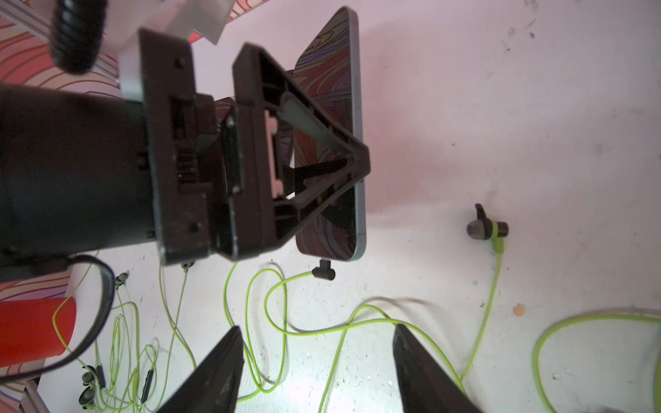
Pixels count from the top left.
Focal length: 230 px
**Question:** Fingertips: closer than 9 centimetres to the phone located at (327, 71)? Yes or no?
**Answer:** No.

